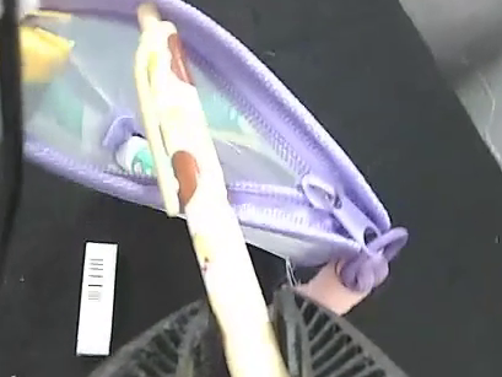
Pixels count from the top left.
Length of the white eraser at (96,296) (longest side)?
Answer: About 2.4 inches
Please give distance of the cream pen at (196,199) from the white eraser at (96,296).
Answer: About 7.8 inches
